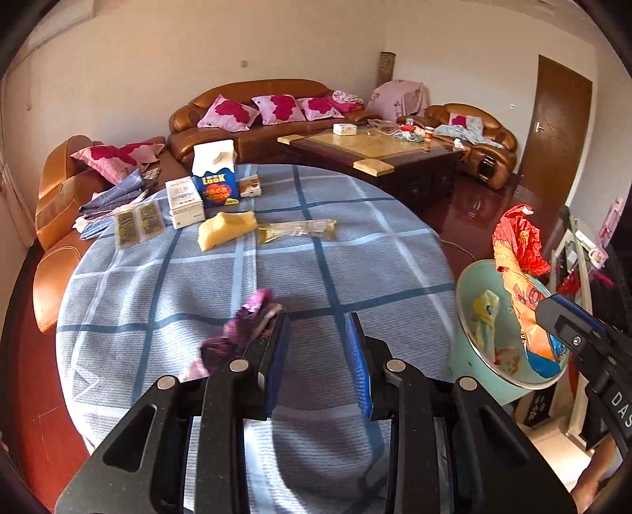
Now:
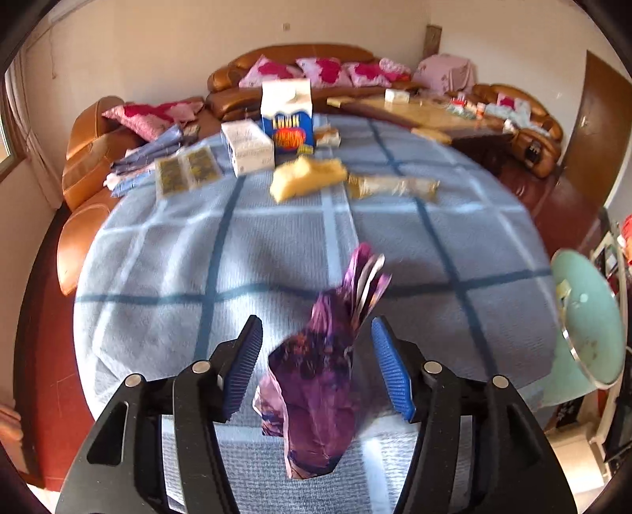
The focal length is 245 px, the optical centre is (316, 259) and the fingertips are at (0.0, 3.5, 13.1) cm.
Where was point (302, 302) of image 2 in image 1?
[212, 327]
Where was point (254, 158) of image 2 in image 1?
[187, 213]
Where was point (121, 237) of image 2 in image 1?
[89, 280]
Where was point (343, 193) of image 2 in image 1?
[253, 239]
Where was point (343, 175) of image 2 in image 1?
[253, 225]
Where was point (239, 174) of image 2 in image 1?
[177, 227]
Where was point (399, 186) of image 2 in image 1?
[297, 230]
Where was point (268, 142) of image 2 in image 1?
[198, 198]
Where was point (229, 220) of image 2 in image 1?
[167, 267]
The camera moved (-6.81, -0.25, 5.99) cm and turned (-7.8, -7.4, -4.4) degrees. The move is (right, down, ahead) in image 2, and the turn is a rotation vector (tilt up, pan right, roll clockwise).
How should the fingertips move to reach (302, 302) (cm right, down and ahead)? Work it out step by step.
Same point in image 1: (212, 327)
Lens distortion: too large to triangulate
Estimated depth: about 17.1 cm
Right of the camera = (x - centre x) * depth / focal length = (302 - 316) * 17.1 / 245 = -1.0 cm
Down from the camera = (y - centre y) * depth / focal length = (302 - 259) * 17.1 / 245 = 3.0 cm
From the fingertips = (right, down, depth) - fingertips = (-1.0, 3.0, 17.1) - (0.0, 3.5, 13.1) = (-1.0, -0.5, 4.0) cm
Would closing now pinch that exact spot? no
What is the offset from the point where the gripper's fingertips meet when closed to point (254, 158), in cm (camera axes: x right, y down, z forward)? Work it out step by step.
Same point in image 1: (187, 213)
Lens distortion: too large to triangulate
Estimated depth: about 28.7 cm
Right of the camera: about -7.9 cm
Down from the camera: about -13.0 cm
From the fingertips = (right, down, depth) - fingertips = (-7.9, -13.0, 28.7) - (0.0, 3.5, 13.1) = (-7.9, -16.5, 15.6) cm
Would closing now pinch that exact spot? no
